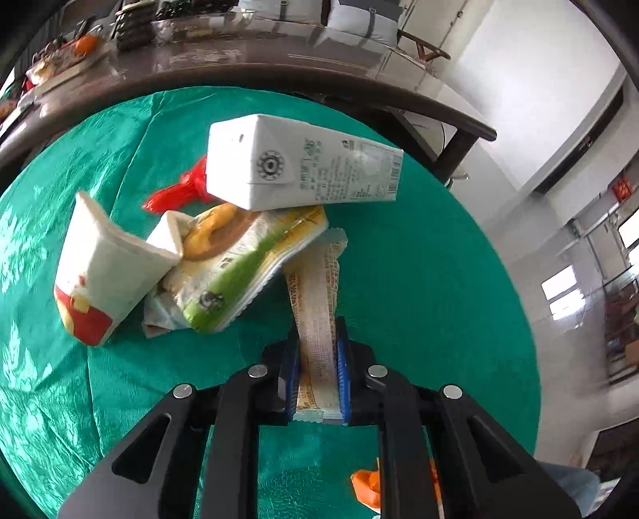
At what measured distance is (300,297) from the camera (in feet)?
0.359

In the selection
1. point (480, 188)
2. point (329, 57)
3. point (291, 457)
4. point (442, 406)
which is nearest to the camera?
point (442, 406)

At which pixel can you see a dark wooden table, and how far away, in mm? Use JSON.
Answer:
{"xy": [248, 68], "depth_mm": 219}

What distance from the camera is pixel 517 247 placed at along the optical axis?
3.622 feet

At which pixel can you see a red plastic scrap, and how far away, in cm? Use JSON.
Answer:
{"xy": [176, 192], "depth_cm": 13.4}

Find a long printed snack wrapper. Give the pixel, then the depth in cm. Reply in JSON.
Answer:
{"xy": [318, 296], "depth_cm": 11.0}

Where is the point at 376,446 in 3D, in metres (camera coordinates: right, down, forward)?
(0.031, 0.098, 0.105)

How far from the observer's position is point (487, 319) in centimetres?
16.7

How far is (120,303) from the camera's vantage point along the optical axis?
0.252 feet

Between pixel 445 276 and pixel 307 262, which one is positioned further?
pixel 445 276

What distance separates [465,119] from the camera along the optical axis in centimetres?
38.0

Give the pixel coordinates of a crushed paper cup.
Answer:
[100,276]

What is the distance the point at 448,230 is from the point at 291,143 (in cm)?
17.3

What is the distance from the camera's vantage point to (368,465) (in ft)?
0.323

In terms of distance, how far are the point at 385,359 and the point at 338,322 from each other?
0.046 meters

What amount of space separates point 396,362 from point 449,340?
0.159 ft

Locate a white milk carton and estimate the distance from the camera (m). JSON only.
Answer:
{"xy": [304, 168], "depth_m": 0.096}

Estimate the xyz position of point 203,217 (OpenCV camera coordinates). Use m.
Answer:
(-0.051, -0.022, 0.096)

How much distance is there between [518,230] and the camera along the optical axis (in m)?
1.209

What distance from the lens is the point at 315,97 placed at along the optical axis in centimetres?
58.1

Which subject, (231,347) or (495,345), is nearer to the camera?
(231,347)

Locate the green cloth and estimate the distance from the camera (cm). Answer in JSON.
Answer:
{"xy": [419, 280], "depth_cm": 16.4}

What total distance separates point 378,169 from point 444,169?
57.4 cm
